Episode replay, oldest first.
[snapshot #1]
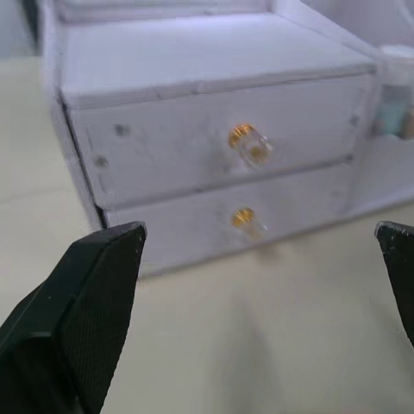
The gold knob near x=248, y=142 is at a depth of 17.2 cm.
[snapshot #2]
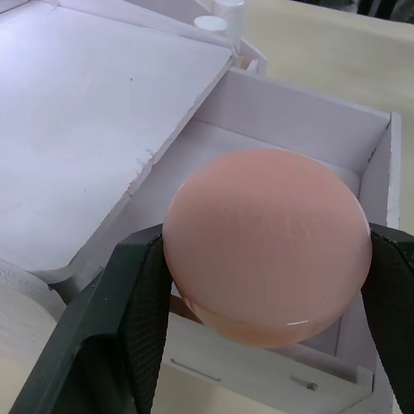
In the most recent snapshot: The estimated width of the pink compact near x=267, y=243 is 5.5 cm.
